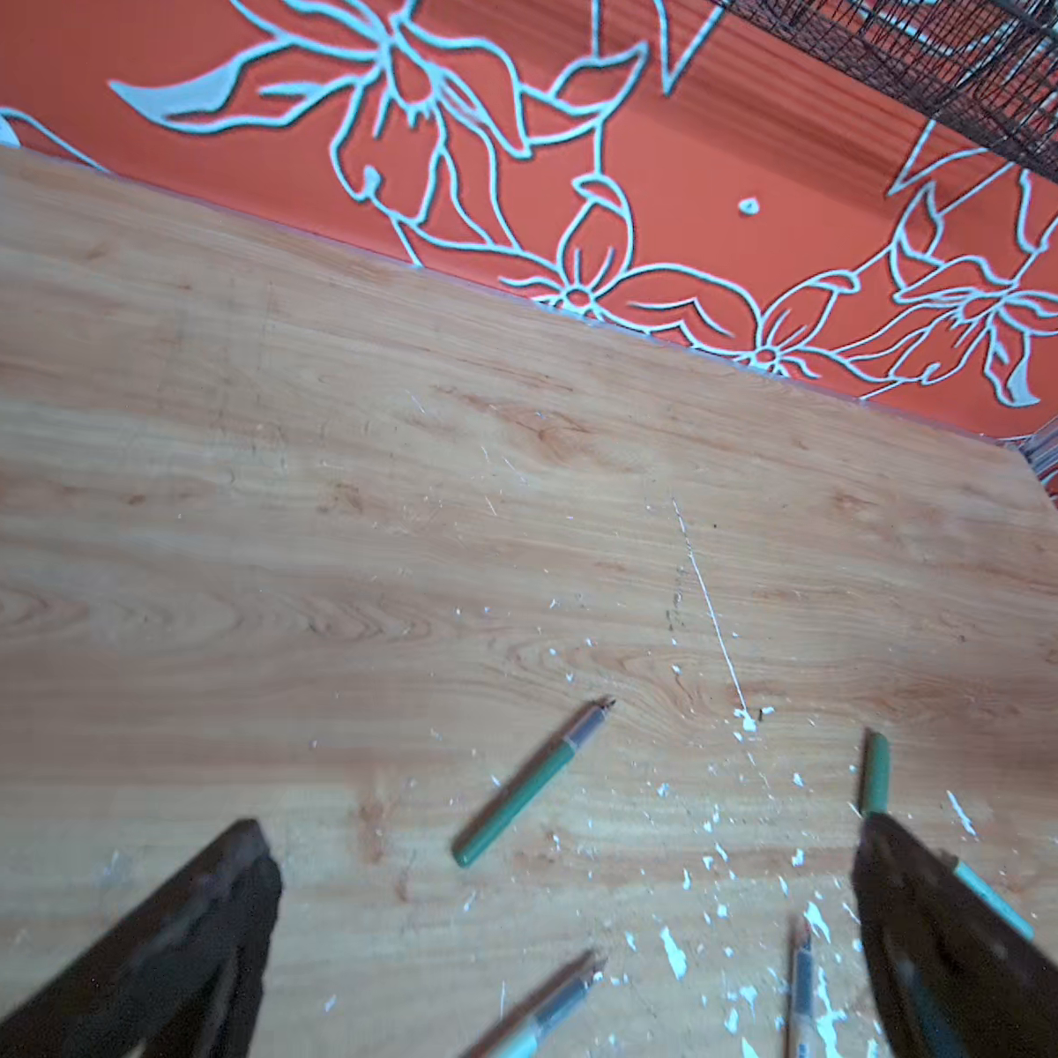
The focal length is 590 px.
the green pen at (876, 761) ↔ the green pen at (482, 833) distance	28.5 centimeters
